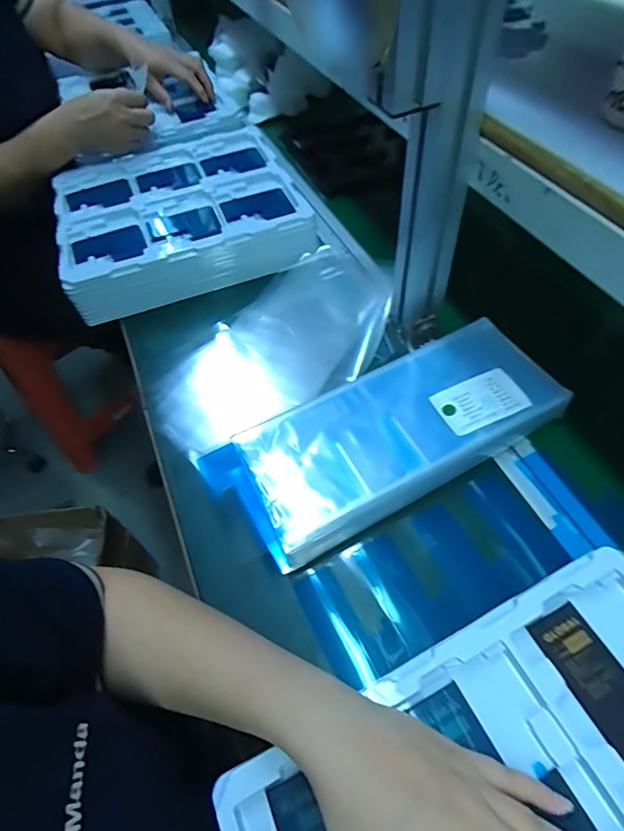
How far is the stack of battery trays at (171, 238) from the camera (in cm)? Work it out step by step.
Edges: (58, 270), (309, 202)
Physical size ≈ 37.7 cm
Size in pixels = √((309 - 58)² + (270 - 202)²) = 260 px
Focal length ≈ 460 px
Depth = focal length × physical size / size in pixels = 460 × 37.7 / 260 = 66.7 cm
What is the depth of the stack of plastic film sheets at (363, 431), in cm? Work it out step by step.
Edges: (250, 519), (527, 357)
Physical size ≈ 30.7 cm
Size in pixels = √((527 - 250)² + (519 - 357)²) = 321 px
Depth = focal length × physical size / size in pixels = 460 × 30.7 / 321 = 44.0 cm
